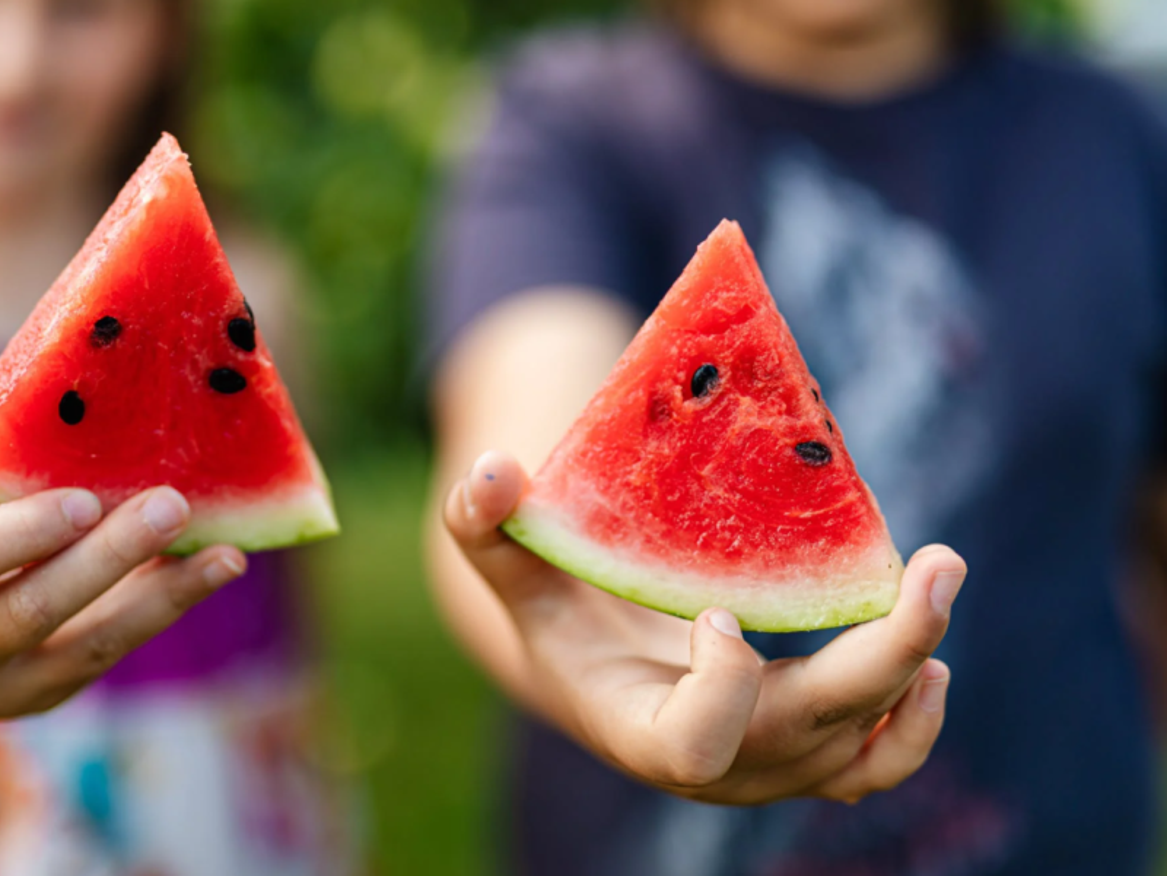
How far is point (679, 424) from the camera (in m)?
0.659
